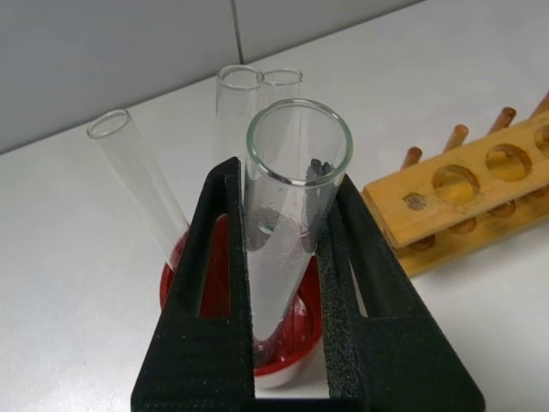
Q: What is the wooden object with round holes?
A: A test tube rack
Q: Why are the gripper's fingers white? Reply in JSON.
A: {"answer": "The gripper's fingers are black, not white."}
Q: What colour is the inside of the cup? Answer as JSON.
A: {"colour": "red"}
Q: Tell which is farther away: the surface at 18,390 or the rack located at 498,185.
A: the surface at 18,390
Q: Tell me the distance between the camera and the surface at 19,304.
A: 320 millimetres
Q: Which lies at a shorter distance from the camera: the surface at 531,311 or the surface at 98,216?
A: the surface at 531,311
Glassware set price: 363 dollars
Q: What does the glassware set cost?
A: The glassware set costs 363 dollars.
